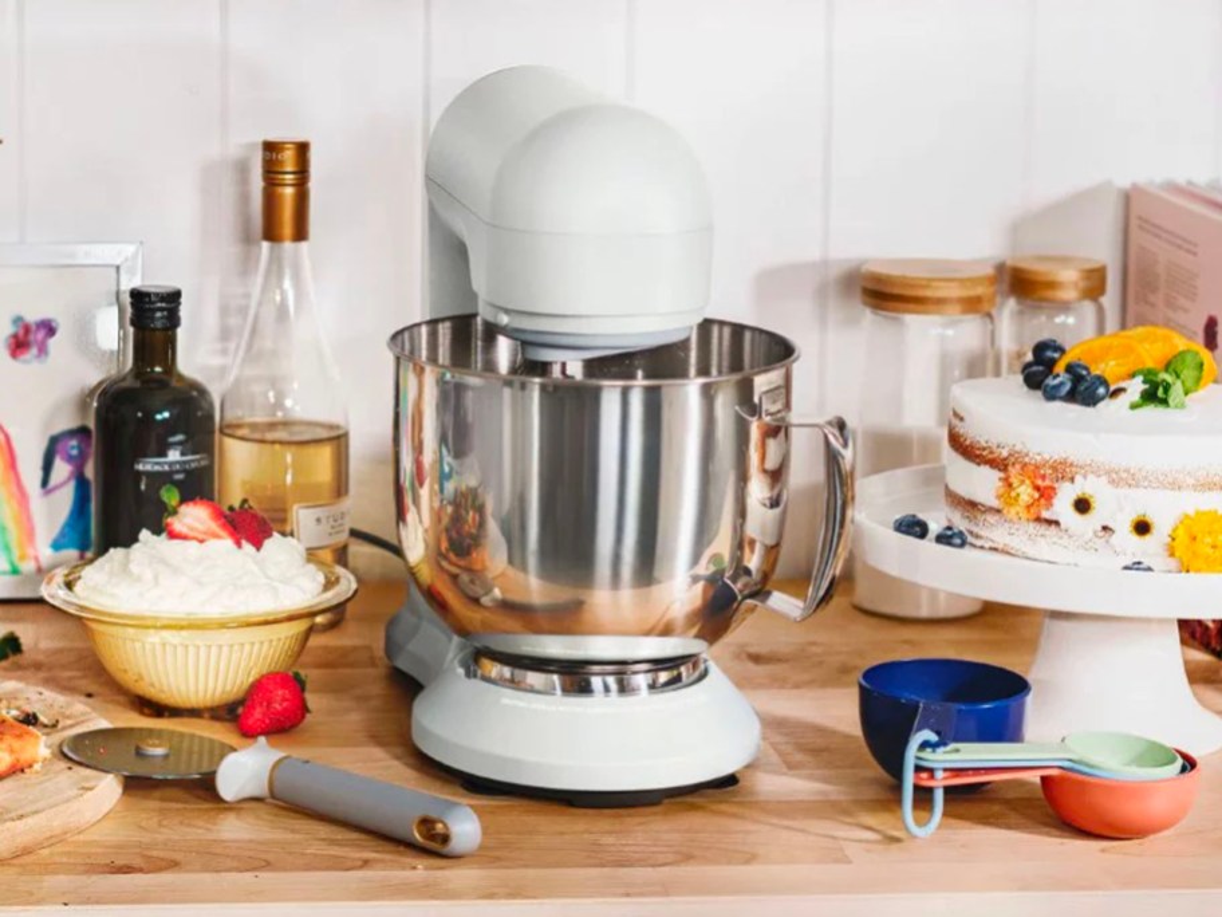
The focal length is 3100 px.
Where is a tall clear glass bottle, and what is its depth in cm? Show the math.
Location: (286, 385)
Edge pixels: (278, 140), (318, 626)
Span in pixels = sqrt((318 - 278)**2 + (626 - 140)**2) = 488 px
True span ~ 29.3 cm
Depth = focal length * true span / span in pixels = 3100 * 29.3 / 488 = 186.1 cm
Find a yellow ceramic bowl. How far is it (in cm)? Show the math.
Location: (196, 644)
Edge pixels: (94, 646), (354, 593)
Span in pixels = sqrt((354 - 94)**2 + (646 - 593)**2) = 265 px
True span ~ 13.9 cm
Depth = focal length * true span / span in pixels = 3100 * 13.9 / 265 = 162.6 cm
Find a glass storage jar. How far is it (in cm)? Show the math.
Location: (918, 392)
Edge pixels: (894, 614), (929, 260)
Span in pixels = sqrt((929 - 894)**2 + (614 - 260)**2) = 356 px
True span ~ 21.8 cm
Depth = focal length * true span / span in pixels = 3100 * 21.8 / 356 = 189.8 cm
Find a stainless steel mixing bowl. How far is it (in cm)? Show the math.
Location: (603, 490)
Edge pixels: (398, 477), (848, 506)
Span in pixels = sqrt((848 - 398)**2 + (506 - 477)**2) = 451 px
True span ~ 22.2 cm
Depth = focal length * true span / span in pixels = 3100 * 22.2 / 451 = 152.6 cm
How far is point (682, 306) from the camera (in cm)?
150.2
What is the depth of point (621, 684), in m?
1.547
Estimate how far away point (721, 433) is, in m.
1.516
